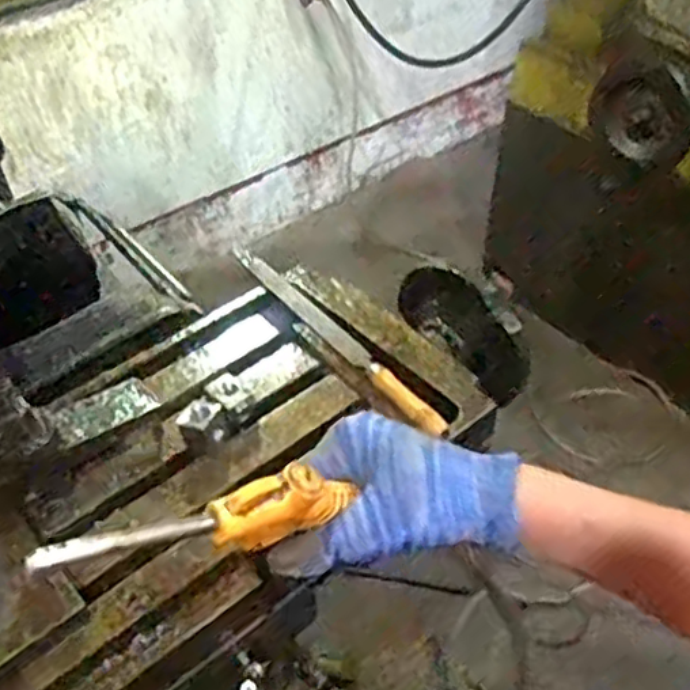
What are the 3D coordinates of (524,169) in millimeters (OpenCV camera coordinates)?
(396, -387, 1824)

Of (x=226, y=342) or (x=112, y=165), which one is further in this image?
(x=112, y=165)

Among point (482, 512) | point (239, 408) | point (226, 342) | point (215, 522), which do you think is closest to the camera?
point (215, 522)

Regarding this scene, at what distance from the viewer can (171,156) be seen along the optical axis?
192.1cm

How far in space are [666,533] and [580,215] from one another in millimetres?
1521

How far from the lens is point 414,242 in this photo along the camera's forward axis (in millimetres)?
2314

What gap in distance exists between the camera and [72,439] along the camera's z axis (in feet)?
1.850

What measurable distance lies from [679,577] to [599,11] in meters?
1.487

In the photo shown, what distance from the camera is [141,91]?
1773 millimetres

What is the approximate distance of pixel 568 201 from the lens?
1807 millimetres

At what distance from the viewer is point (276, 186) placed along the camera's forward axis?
2.198 metres

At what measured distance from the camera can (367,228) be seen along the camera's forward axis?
219.9cm

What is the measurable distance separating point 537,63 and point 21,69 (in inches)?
41.75

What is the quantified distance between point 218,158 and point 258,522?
178.1cm

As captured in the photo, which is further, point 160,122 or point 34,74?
point 160,122

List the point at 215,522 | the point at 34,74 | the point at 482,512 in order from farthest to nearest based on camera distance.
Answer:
the point at 34,74 > the point at 482,512 > the point at 215,522

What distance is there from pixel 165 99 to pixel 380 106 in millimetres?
671

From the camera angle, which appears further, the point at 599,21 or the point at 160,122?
the point at 160,122

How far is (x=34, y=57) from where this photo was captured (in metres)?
1.588

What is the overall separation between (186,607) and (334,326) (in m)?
0.276

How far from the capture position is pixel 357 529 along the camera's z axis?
0.361 meters

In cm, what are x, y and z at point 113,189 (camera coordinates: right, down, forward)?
(-53.5, -35.7, 188.0)

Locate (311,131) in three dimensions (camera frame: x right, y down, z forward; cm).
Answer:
(-8.8, -55.3, 213.4)
